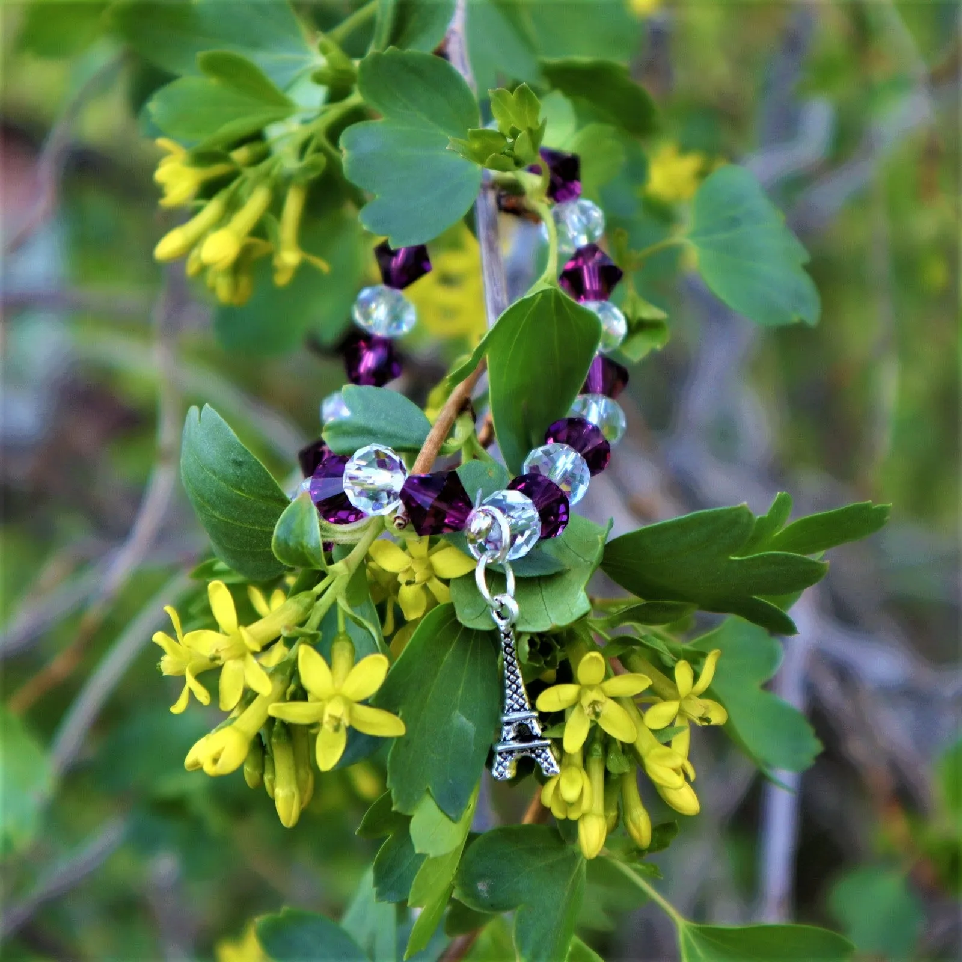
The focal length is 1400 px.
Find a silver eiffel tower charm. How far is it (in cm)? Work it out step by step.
Position in the image: (514, 691)
Opposite edges: (486, 558), (513, 775)
Apparent size = √((513 − 486)² + (775 − 558)²) = 219 px
Real size ≈ 2.6 cm
Depth = focal length × real size / apparent size = 1400 × 2.6 / 219 = 16.6 cm
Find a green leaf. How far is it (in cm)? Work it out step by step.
Position in the image: (709, 566)
Opposite edges: (605, 546), (819, 579)
Apparent size = √((819 − 605)² + (579 − 546)²) = 217 px
Real size ≈ 2.6 cm
Depth = focal length × real size / apparent size = 1400 × 2.6 / 217 = 16.8 cm
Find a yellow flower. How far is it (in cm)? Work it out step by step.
Position in the image: (339, 700)
Opposite edges: (336, 638), (337, 763)
Apparent size = √((337 − 336)² + (763 − 638)²) = 125 px
Real size ≈ 1.4 cm
Depth = focal length × real size / apparent size = 1400 × 1.4 / 125 = 15.7 cm
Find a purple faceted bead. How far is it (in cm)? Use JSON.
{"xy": [436, 502], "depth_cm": 16.6}
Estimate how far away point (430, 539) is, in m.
0.173
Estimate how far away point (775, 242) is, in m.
0.217
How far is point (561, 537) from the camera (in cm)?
17.2
